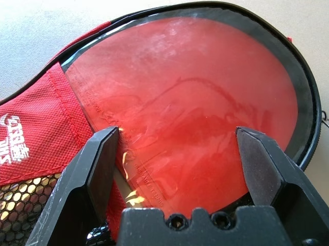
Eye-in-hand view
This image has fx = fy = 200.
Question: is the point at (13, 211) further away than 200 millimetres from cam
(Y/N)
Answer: N

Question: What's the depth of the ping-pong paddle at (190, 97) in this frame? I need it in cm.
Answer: Roughly 14.5 centimetres

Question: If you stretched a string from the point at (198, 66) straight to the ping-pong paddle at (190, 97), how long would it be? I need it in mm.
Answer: Roughly 30 millimetres

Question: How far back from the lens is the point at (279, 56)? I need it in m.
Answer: Roughly 0.168 metres

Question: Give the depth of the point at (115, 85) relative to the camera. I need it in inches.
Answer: Roughly 5.7 inches

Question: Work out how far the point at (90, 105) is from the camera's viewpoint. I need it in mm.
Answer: Roughly 135 millimetres

